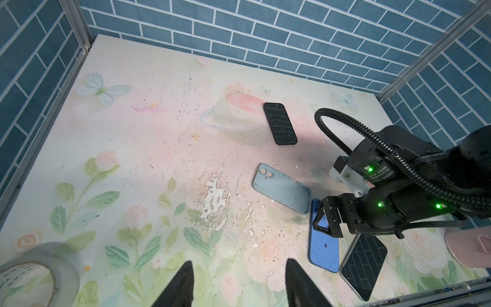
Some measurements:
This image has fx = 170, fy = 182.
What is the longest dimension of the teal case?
Probably 6.0 inches.

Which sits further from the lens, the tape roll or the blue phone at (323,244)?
That would be the blue phone.

